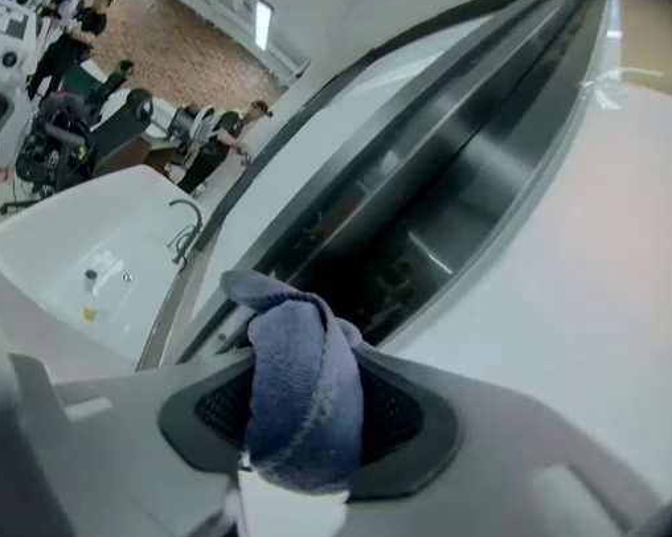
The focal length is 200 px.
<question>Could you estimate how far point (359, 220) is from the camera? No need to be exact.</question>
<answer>Approx. 17 cm</answer>
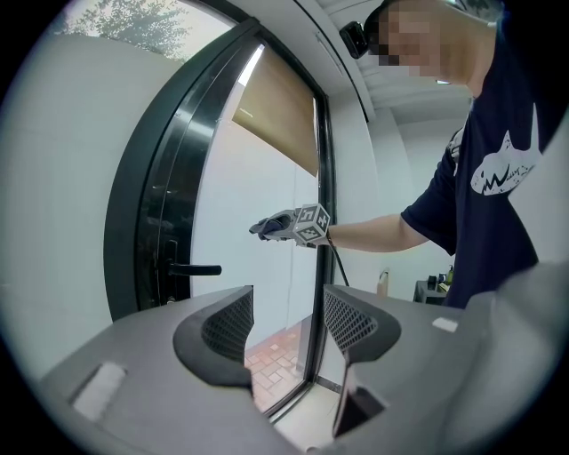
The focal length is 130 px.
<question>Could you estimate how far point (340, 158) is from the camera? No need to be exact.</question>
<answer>Approx. 93 cm</answer>
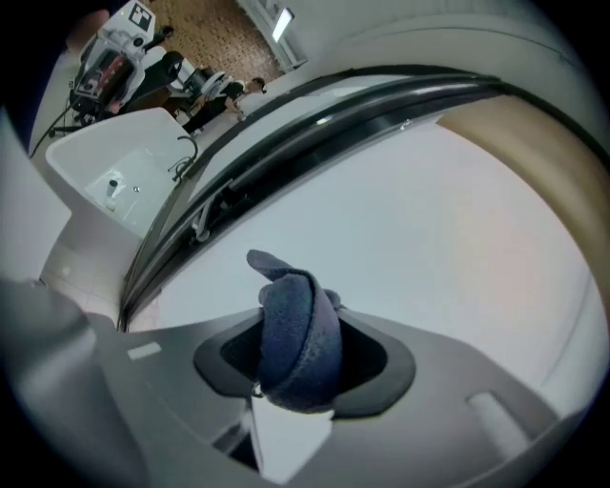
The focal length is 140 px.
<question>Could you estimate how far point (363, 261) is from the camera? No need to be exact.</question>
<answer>Approx. 15 cm</answer>
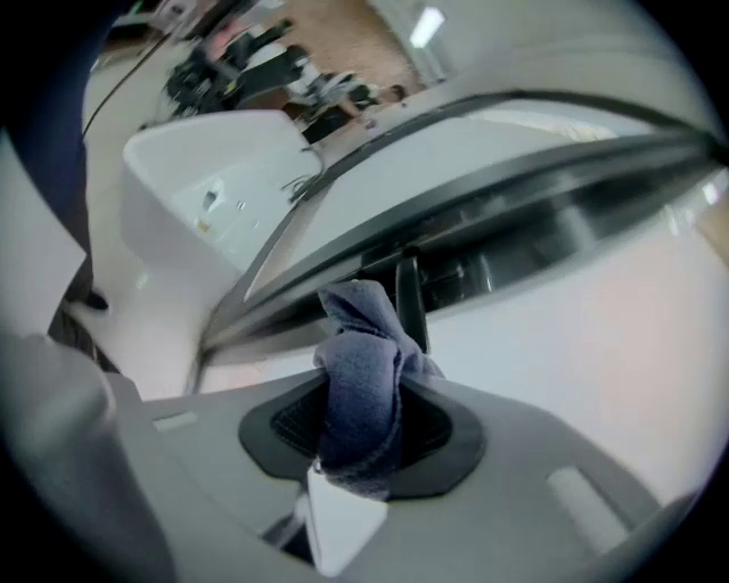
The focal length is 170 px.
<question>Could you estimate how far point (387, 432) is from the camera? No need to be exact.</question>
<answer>Approx. 8 cm</answer>
